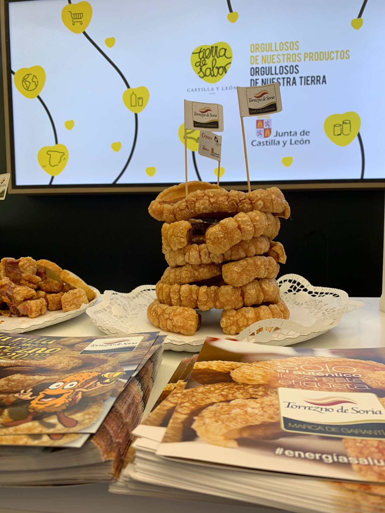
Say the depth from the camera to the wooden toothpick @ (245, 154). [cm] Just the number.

69.7

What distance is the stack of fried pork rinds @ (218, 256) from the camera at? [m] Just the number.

0.673

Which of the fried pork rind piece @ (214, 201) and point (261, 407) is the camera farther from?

fried pork rind piece @ (214, 201)

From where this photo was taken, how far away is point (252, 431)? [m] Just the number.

0.394

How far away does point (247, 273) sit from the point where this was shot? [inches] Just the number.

26.1

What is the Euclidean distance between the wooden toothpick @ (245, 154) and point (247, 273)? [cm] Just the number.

16.3

